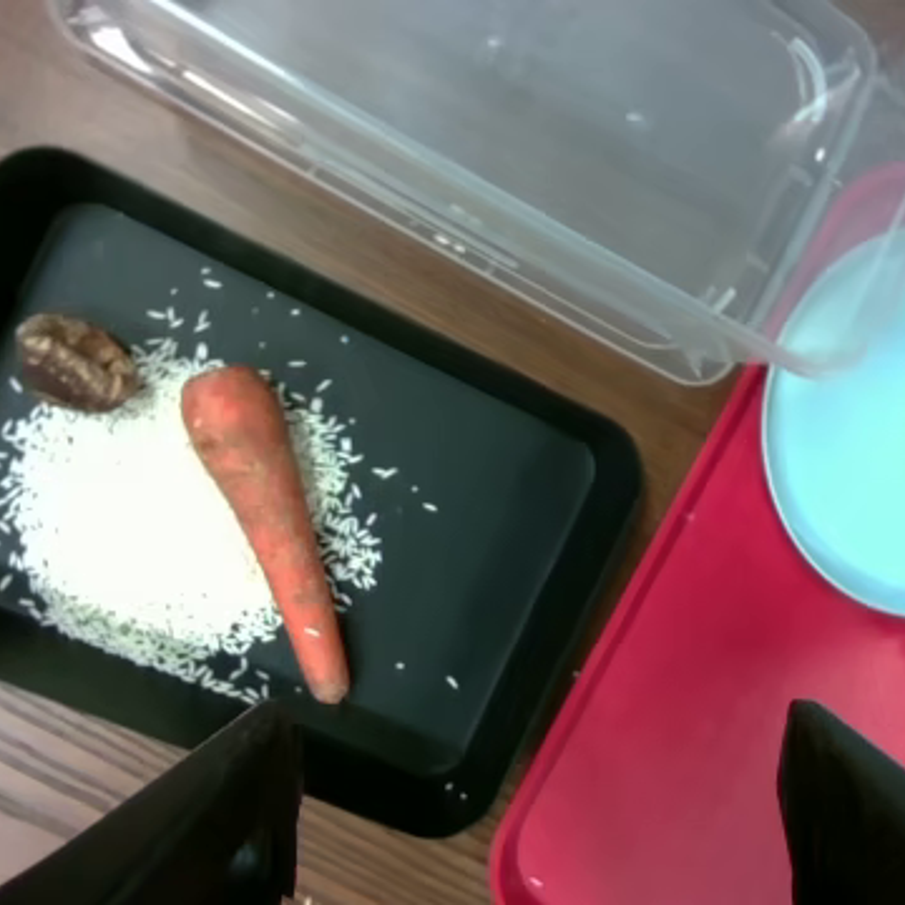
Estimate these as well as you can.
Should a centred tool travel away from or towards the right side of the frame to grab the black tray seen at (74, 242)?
away from
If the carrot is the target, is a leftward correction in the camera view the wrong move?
no
